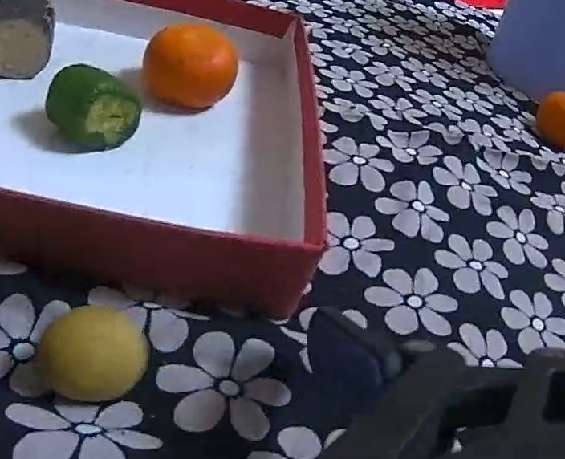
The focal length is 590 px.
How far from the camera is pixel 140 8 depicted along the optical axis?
310 mm

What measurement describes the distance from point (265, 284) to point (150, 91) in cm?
13.8

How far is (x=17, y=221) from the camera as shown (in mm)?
164

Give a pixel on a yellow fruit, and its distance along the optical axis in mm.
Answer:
(94, 352), 139 mm

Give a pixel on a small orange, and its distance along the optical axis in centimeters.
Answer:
[563, 119], 37.6 centimeters

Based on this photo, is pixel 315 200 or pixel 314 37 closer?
pixel 315 200

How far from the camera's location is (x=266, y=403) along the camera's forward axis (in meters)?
0.17

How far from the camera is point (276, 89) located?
30.3cm

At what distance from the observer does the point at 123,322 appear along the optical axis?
0.485 ft

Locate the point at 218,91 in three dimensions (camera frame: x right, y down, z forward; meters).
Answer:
(-0.028, -0.063, 0.267)

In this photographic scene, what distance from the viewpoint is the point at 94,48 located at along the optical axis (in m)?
0.30

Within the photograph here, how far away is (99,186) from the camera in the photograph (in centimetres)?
21.8

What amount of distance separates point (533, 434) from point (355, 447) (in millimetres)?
24

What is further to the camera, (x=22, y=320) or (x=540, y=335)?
(x=540, y=335)

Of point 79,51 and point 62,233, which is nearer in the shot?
point 62,233

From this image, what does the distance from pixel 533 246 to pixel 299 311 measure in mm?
138

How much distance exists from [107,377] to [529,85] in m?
0.42

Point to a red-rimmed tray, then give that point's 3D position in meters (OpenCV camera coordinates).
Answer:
(85, 222), at (-0.056, -0.002, 0.163)

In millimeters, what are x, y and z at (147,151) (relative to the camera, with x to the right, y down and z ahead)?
(-56, -33, 243)

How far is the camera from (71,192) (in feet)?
0.69
